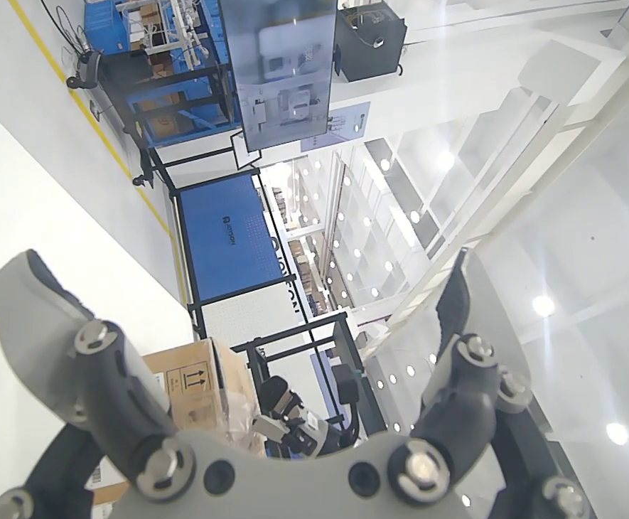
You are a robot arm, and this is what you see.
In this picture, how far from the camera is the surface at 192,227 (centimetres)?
Around 374.7 centimetres.

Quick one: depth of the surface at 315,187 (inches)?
Around 262.1 inches.

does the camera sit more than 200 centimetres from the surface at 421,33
Yep.

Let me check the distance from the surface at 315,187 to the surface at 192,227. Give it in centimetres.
Around 339.2 centimetres.

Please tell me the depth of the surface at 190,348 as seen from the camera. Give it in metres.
Around 0.399 metres.

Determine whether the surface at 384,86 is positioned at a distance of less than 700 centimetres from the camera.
Yep.

